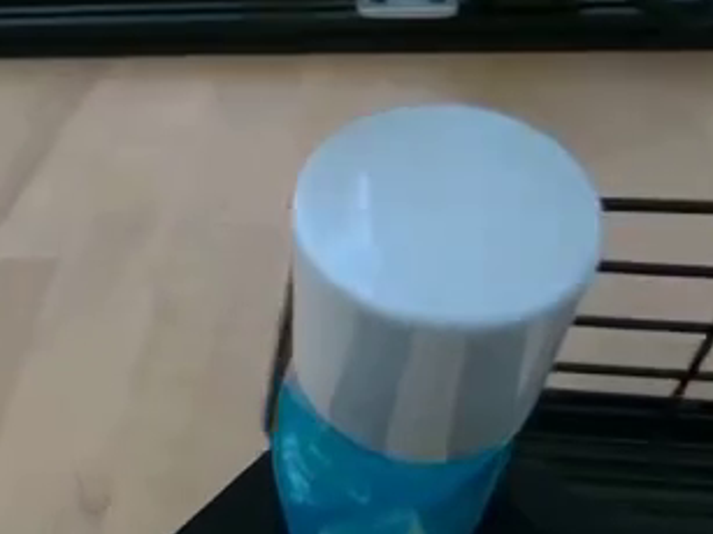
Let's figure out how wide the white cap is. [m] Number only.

0.021

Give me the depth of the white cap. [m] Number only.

0.056

